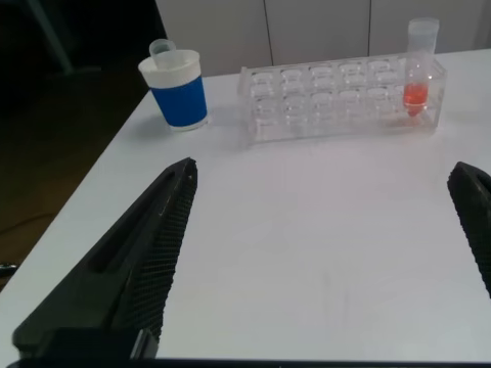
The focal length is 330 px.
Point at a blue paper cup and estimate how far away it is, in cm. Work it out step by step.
Location: (176, 82)
Edges: (152, 94), (203, 87)
Apparent size = sqrt((203 - 152)**2 + (94 - 87)**2) = 51 px
Physical size ~ 6.6 cm
Depth = focal length * physical size / apparent size = 330 * 6.6 / 51 = 42.7 cm
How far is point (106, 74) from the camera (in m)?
2.91
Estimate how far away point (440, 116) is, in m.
0.43
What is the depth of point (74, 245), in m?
0.32
